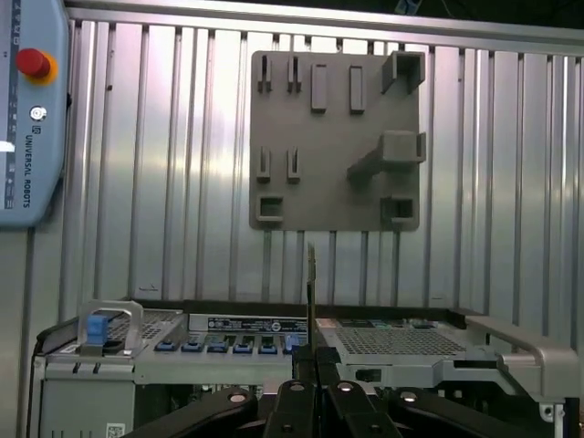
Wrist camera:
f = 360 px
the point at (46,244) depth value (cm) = 42.2
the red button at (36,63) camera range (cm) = 37.6
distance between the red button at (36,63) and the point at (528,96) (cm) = 58.5
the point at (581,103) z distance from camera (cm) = 47.3
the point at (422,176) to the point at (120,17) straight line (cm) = 41.9
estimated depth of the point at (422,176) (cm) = 45.3
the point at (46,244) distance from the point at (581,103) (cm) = 69.8
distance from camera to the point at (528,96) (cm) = 46.5
